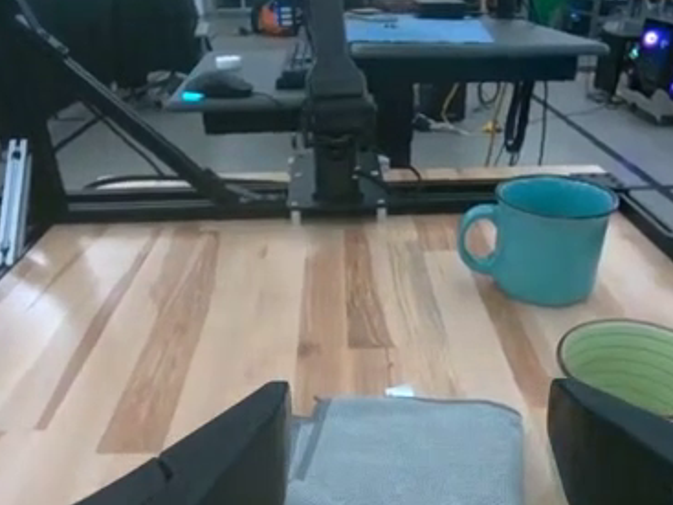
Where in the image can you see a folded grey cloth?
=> column 419, row 498
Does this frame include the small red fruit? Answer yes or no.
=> no
